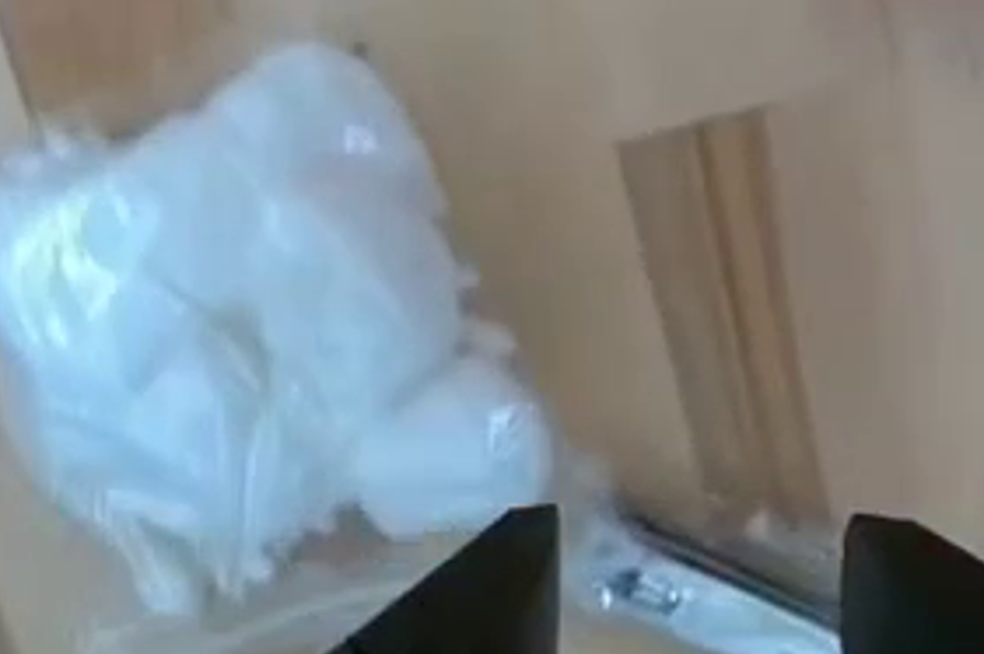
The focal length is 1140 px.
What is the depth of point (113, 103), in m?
0.18
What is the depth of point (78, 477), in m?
0.17
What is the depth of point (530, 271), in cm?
17.8
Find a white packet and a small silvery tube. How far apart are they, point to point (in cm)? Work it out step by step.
White packet: pixel (246, 368), depth ≈ 15.5 cm
Small silvery tube: pixel (716, 599), depth ≈ 18.4 cm
Gap in the image plane ≈ 7.7 cm
Depth gap = 18.4 − 15.5 = 2.9 cm
Distance = √(gap in the image plane² + depth gap²) = √(7.7² + 2.9²) = 8.2 cm
